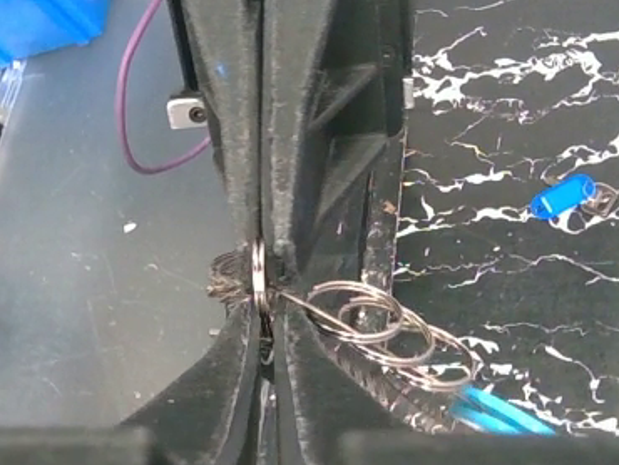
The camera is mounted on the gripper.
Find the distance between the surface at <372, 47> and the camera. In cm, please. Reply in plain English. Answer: In camera coordinates, the surface at <372, 47> has a depth of 18.5cm.
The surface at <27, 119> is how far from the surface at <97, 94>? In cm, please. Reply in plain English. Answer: The surface at <97, 94> and the surface at <27, 119> sit about 11.1cm from each other.
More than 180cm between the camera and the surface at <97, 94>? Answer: no
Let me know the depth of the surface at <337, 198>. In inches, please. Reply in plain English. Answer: The surface at <337, 198> lies at roughly 7.0in from the camera.
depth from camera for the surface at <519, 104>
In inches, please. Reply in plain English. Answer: In camera coordinates, the surface at <519, 104> has a depth of 22.1in.
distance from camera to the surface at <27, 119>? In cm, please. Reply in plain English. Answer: Looking through the camera, the surface at <27, 119> is about 81.6cm away.
